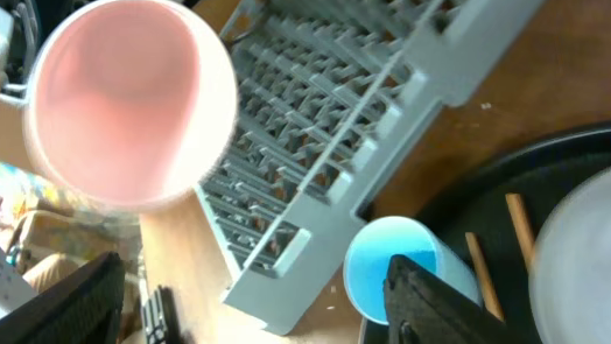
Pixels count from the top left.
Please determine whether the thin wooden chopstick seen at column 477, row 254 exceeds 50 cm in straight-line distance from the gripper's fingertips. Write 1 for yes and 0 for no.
0
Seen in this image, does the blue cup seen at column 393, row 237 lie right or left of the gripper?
right
